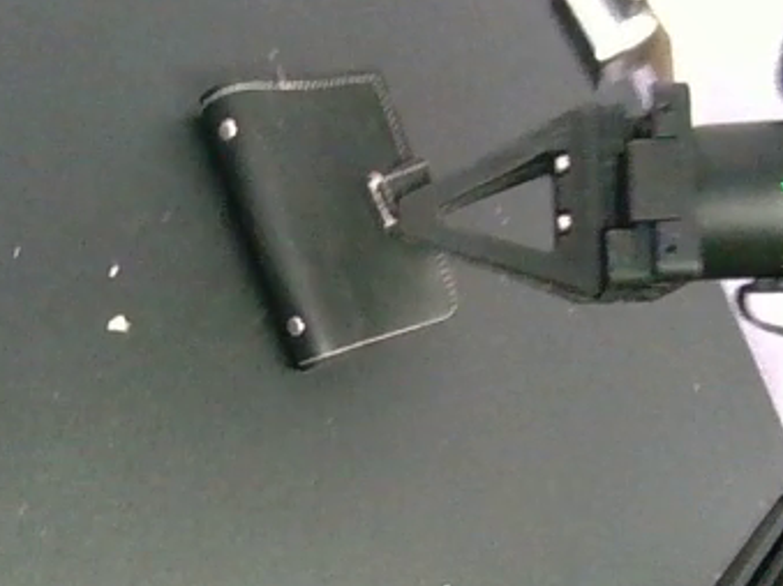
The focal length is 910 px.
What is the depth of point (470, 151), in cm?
44.5
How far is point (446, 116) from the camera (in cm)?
44.1
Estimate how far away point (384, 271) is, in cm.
34.5
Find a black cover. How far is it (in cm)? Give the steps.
Position in the image: (299, 146)
Opposite edges: (287, 79), (376, 339)
Apparent size = sqrt((376 - 287)^2 + (339 - 79)^2) = 275 px
Actual size: about 10.1 cm
Distance = focal length * actual size / apparent size = 910 * 10.1 / 275 = 33.4 cm
